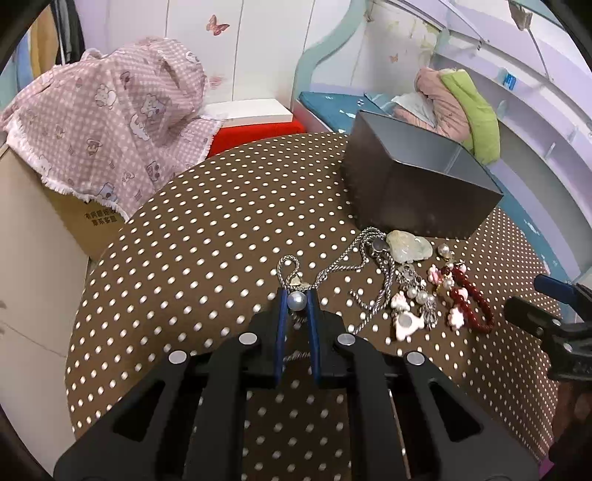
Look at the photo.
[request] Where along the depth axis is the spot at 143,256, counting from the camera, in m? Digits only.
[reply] 0.135
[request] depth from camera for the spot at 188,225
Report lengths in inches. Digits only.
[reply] 6.2
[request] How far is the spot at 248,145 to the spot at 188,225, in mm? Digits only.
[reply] 124
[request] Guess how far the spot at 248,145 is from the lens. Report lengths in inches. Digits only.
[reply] 9.3
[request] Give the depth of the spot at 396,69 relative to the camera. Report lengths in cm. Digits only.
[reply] 123.5
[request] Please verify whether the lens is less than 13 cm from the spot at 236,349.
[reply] yep
